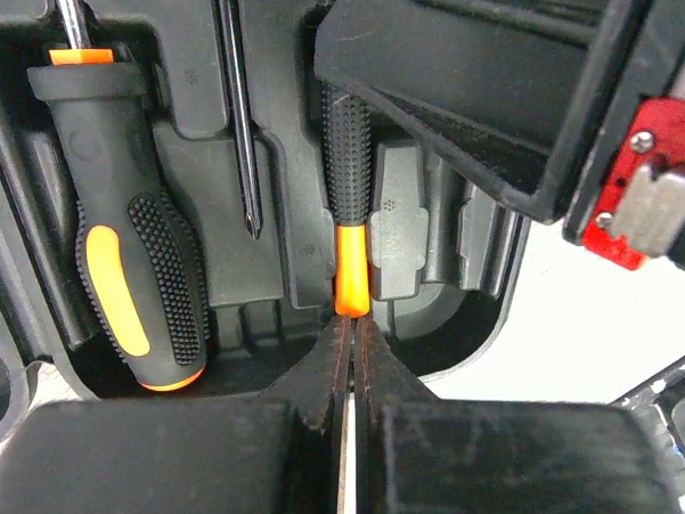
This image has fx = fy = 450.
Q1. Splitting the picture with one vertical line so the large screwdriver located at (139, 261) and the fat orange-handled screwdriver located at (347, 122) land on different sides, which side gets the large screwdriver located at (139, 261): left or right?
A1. Left.

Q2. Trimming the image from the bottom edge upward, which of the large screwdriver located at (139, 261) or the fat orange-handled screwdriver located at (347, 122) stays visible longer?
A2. The fat orange-handled screwdriver.

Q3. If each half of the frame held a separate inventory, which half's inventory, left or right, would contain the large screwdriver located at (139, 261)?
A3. Left.

